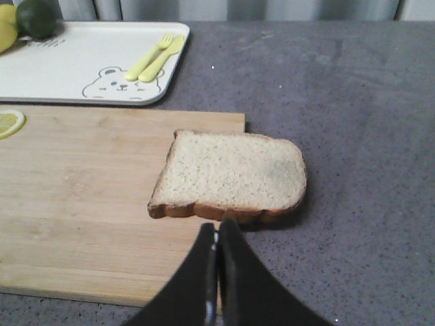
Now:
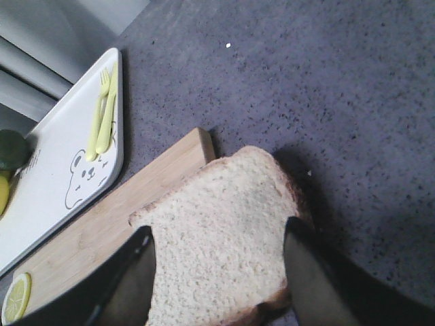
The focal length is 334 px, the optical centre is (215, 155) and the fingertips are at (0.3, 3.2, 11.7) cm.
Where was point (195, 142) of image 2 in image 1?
[240, 120]
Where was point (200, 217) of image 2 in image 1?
[238, 156]
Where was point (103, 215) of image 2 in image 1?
[135, 118]
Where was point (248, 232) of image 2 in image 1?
[270, 178]
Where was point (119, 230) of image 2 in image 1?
[149, 134]
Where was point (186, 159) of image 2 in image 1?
[228, 125]
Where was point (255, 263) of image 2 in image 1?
[269, 192]
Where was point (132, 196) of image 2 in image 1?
[170, 121]
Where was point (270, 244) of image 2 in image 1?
[282, 189]
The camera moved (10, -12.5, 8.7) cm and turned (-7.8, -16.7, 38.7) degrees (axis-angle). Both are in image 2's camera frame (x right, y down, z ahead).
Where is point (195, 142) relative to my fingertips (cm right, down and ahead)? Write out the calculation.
Same point in image 1: (240, 120)
Lens distortion: small
Without the rotation = (240, 120) rotated by (7.8, 16.7, -38.7) degrees = (291, 31)
Shift in y = 31 - 142 = -111 px
Pixels from centre = 31 - 155 = -124 px
Depth = (focal length × move down - pixels from centre × move ahead) / shift = (334 × (-12.5) - (-124) × 8.7) / (-111) = (-4175 - (-1078.8)) / (-111) = -3096.2 / (-111) = 27.9 cm
Right of the camera = (x - centre x) × depth / focal length = (195 - 215) × 27.9 / 334 = -1.7 cm
Down from the camera = (y - centre y) × depth / focal length = (142 - 155) × 27.9 / 334 = -1.1 cm
Offset = (right, down, depth) - fingertips = (-1.7, -1.1, 27.9) - (0.3, 3.2, 11.7) = (-2.0, -4.3, 16.2) cm
If I closed now, would that point be between the fingertips? no
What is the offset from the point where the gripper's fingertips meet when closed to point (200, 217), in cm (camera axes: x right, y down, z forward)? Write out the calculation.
Same point in image 1: (238, 156)
Lens distortion: small
Without the rotation = (238, 156) rotated by (7.8, 16.7, -38.7) degrees = (314, 63)
Shift in y = 63 - 217 = -154 px
Pixels from centre = 63 - 155 = -92 px
Depth = (focal length × move down - pixels from centre × move ahead) / shift = (334 × (-12.5) - (-92) × 8.7) / (-154) = (-4175 - (-800.4)) / (-154) = -3374.6 / (-154) = 21.9 cm
Right of the camera = (x - centre x) × depth / focal length = (200 - 215) × 21.9 / 334 = -1.0 cm
Down from the camera = (y - centre y) × depth / focal length = (217 - 155) × 21.9 / 334 = 4.1 cm
Offset = (right, down, depth) - fingertips = (-1.0, 4.1, 21.9) - (0.3, 3.2, 11.7) = (-1.3, 0.9, 10.2) cm
If I closed now, would that point be between the fingertips? no
